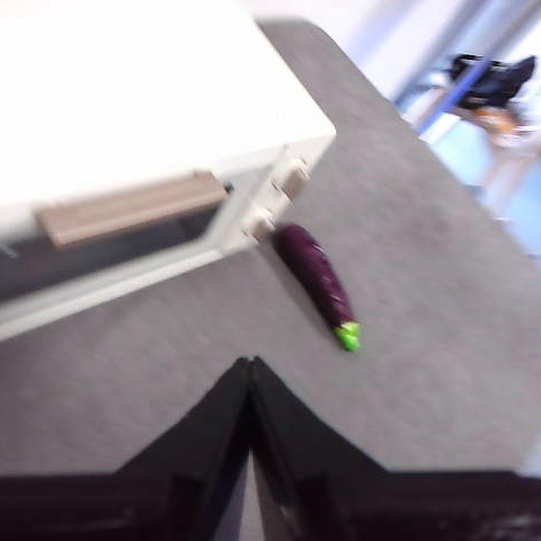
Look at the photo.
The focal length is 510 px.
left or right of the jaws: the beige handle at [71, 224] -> Left for the beige handle at [71, 224].
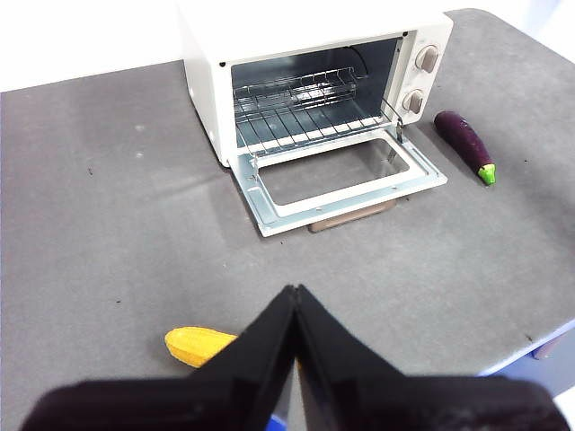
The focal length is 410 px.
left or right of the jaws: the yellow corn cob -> Left for the yellow corn cob.
